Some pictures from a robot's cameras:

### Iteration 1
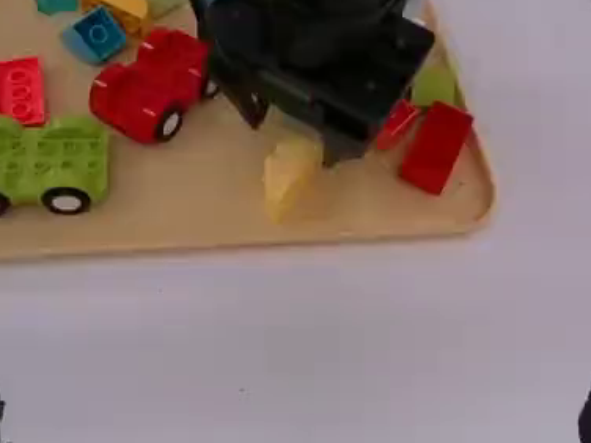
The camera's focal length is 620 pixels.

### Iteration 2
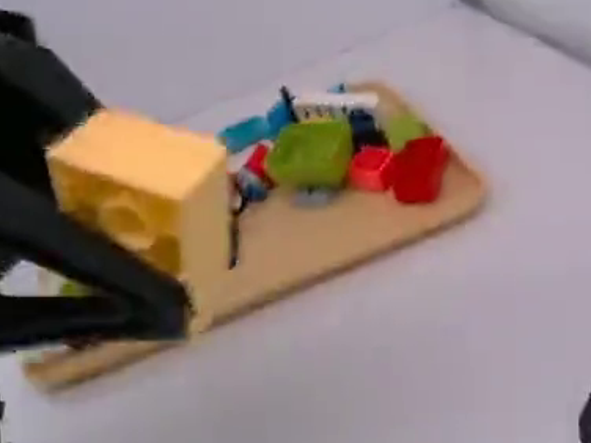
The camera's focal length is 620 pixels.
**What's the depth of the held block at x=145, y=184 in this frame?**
roughly 119 mm

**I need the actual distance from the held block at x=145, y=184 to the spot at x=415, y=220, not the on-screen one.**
roughly 376 mm

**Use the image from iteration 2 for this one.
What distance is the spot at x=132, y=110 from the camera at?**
roughly 776 mm

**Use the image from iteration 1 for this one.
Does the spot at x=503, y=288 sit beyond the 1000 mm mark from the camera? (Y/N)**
N

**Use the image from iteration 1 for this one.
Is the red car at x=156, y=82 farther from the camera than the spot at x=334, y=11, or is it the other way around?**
the red car at x=156, y=82

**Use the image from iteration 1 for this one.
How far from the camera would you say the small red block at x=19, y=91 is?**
roughly 425 mm

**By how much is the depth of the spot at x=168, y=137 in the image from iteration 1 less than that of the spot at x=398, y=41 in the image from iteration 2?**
338 mm

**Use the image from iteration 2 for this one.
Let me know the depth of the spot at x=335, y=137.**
roughly 532 mm

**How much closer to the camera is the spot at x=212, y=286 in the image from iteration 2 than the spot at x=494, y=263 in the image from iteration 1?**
260 mm

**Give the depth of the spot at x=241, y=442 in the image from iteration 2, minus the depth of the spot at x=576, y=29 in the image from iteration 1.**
-162 mm

